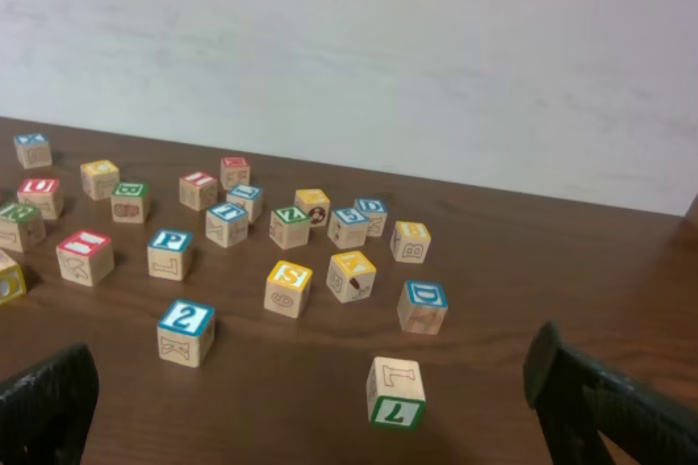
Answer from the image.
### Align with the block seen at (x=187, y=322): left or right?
left

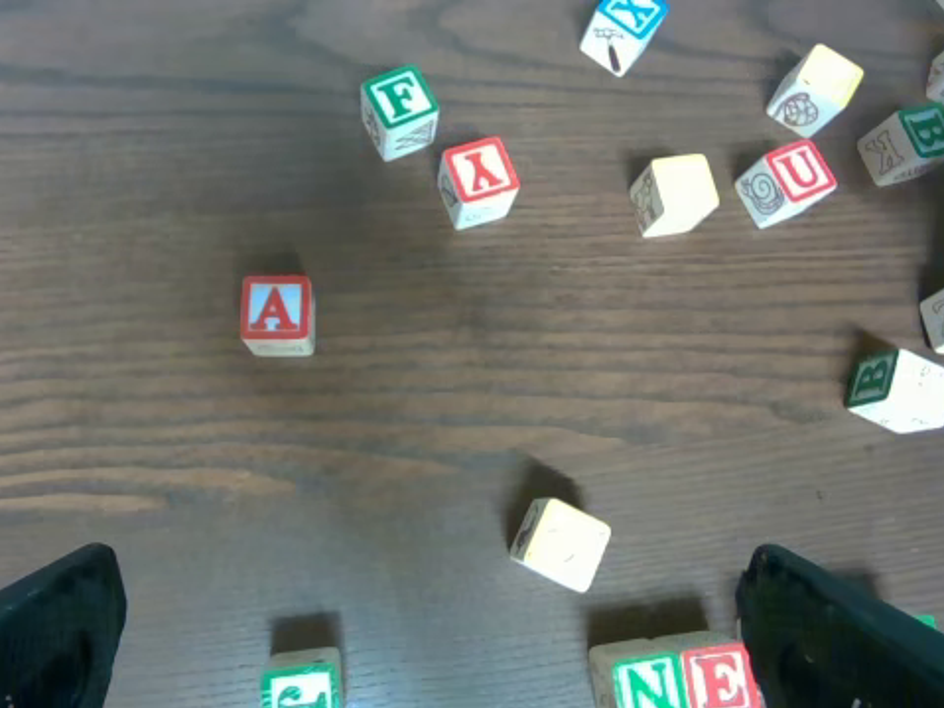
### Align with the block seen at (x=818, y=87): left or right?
right

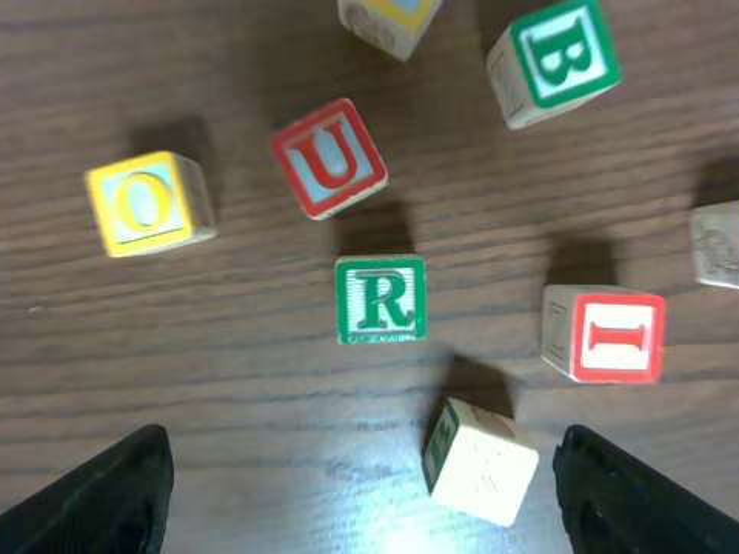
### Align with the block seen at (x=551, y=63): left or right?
right

